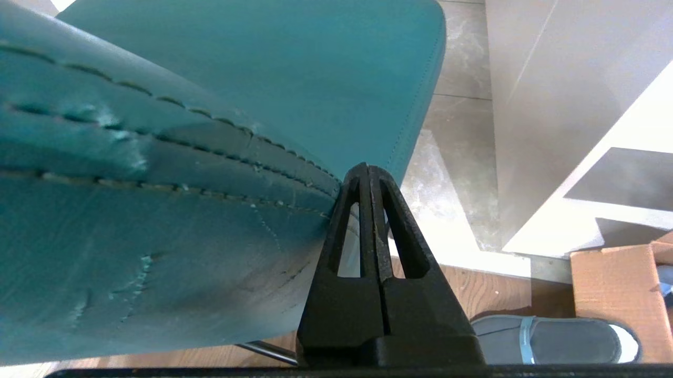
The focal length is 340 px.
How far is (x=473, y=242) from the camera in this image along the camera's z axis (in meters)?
0.833

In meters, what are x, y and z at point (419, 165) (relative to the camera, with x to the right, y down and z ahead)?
(0.226, -0.075, 0.962)

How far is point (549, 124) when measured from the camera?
62.5 centimetres

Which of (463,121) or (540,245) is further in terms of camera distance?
(463,121)

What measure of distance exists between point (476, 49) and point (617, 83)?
2.816ft

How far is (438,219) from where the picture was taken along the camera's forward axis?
34.33 inches

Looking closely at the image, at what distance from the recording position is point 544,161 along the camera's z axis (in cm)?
62.9

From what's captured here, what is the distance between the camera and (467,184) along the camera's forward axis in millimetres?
925

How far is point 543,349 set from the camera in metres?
0.582

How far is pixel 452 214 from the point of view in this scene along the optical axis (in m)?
0.877

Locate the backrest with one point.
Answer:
[157, 236]

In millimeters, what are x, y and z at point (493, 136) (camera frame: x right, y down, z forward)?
(457, -164, 1004)

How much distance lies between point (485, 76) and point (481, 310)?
77.7 centimetres

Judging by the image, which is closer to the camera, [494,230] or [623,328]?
[623,328]

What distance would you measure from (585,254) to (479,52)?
0.806m

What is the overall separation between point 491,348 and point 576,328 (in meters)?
0.149

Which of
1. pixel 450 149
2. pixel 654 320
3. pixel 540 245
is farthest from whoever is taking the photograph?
pixel 450 149

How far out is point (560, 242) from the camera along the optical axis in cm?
69.5
